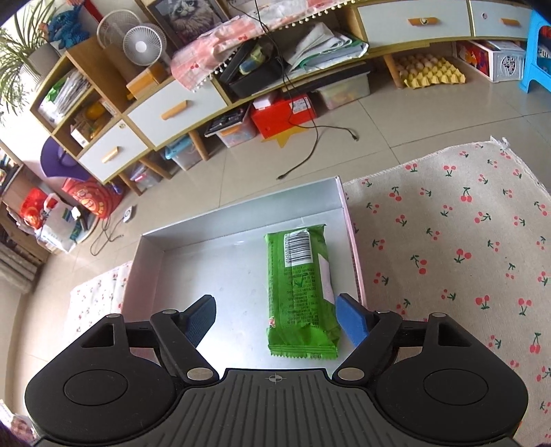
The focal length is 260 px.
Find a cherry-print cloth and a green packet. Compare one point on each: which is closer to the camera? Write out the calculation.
Cherry-print cloth: pixel (452, 228), depth ≈ 19.2 cm
Green packet: pixel (303, 328), depth ≈ 16.7 cm
Comparison: 16.7 < 19.2
Answer: green packet
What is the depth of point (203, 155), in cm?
102.9
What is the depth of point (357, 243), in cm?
22.8
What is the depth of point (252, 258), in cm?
26.4
